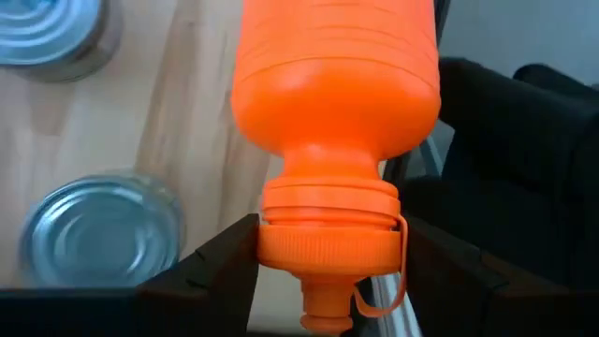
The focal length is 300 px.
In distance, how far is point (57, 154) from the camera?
0.192m

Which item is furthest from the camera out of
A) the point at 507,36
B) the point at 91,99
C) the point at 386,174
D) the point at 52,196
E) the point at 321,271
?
the point at 507,36

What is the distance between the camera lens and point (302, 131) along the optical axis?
0.294ft

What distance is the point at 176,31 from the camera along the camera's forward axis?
0.674ft

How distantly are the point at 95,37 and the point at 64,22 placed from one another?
0.015 m

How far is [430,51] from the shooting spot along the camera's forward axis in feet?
0.311

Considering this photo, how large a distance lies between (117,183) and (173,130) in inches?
2.04

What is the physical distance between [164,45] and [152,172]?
3.44 inches

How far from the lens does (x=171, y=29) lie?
0.205 metres

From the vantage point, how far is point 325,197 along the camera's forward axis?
0.084 metres

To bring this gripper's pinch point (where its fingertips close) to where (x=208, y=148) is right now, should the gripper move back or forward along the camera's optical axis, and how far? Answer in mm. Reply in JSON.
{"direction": "forward", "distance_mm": 109}

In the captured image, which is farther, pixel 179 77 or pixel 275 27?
pixel 179 77

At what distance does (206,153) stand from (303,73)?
0.504 feet

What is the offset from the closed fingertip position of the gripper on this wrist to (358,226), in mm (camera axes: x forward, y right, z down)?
(-25, 6, -4)

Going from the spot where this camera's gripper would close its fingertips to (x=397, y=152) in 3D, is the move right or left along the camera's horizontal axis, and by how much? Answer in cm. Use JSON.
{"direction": "right", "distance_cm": 2.2}

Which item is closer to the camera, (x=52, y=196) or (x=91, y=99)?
(x=52, y=196)

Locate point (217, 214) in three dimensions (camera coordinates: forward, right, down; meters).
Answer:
(0.225, -0.063, 0.032)

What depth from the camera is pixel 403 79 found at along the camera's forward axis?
8.6cm

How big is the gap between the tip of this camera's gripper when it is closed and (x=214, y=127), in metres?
0.141

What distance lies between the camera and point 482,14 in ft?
3.320

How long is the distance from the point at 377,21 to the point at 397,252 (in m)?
0.067

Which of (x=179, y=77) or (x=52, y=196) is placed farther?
(x=179, y=77)

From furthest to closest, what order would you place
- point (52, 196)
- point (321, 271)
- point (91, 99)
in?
point (91, 99), point (52, 196), point (321, 271)

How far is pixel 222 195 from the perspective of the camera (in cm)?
22.5

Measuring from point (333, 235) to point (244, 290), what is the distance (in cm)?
2.8

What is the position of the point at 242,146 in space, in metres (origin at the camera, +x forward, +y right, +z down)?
(0.226, -0.044, -0.018)

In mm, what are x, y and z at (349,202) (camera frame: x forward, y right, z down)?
(84, 13, 9)
